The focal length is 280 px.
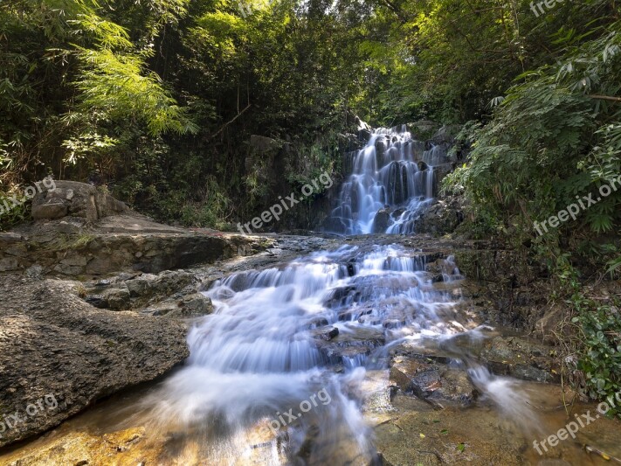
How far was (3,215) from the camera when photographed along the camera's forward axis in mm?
5620

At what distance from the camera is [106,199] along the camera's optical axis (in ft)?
24.6

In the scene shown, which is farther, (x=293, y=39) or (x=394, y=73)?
(x=394, y=73)

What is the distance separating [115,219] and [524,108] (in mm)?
8836

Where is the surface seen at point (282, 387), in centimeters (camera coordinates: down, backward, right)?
(189, -343, -34)

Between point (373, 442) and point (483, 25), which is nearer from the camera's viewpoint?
point (373, 442)

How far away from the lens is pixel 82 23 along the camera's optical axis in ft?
21.3

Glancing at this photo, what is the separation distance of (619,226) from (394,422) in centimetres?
362

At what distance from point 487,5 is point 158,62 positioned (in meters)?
10.4

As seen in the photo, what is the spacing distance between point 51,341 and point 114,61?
6820 millimetres

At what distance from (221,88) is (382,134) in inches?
314

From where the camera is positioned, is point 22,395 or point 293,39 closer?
point 22,395

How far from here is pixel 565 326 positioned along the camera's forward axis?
10.6 feet

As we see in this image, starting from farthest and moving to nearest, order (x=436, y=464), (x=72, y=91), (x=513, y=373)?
1. (x=72, y=91)
2. (x=513, y=373)
3. (x=436, y=464)

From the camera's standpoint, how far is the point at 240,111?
12348mm

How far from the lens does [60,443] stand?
225 centimetres

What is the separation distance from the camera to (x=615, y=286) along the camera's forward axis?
325 centimetres

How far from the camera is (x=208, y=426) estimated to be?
2731 mm

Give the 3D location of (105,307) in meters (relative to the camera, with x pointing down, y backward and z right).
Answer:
(1.24, -4.64, -3.42)

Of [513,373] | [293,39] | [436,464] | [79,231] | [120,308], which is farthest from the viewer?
[293,39]

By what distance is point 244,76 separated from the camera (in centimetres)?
1168

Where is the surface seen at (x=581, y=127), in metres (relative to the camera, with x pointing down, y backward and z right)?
(-1.20, -3.26, 3.08)

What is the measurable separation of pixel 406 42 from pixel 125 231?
7826 millimetres
